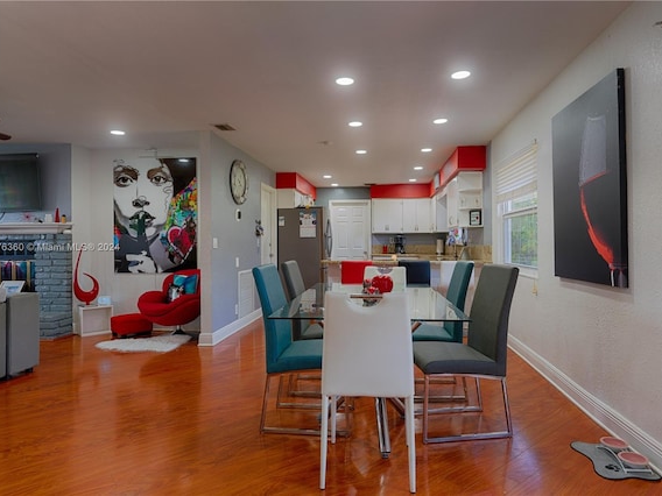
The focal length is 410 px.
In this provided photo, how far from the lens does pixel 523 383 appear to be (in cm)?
334

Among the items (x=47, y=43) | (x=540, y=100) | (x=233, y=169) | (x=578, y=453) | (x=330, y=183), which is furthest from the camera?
(x=330, y=183)

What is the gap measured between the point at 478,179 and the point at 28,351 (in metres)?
5.34

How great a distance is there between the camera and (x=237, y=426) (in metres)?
2.62

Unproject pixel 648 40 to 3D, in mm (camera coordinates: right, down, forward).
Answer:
(1660, -1087, 2084)

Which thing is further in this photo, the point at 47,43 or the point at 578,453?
the point at 47,43

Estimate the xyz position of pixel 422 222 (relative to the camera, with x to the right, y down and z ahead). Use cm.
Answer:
(196, -54, 868)

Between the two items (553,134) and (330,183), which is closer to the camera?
(553,134)

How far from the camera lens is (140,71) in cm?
314

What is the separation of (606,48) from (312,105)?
231 cm

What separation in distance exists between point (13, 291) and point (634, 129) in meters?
6.75

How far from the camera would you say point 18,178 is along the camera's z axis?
5.32 m

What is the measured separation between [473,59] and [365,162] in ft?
12.1

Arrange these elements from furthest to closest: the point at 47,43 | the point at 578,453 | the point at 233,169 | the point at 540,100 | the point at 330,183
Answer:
the point at 330,183 → the point at 233,169 → the point at 540,100 → the point at 47,43 → the point at 578,453

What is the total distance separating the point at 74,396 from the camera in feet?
10.7

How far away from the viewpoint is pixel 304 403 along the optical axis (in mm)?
2949

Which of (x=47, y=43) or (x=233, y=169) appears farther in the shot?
(x=233, y=169)

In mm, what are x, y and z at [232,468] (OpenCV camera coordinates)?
(-507, 1142, 2133)

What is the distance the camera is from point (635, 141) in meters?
2.18

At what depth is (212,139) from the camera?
4879 mm

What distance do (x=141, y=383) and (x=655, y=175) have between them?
12.8 ft

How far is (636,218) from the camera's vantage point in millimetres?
2168

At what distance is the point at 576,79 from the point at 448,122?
1589 millimetres
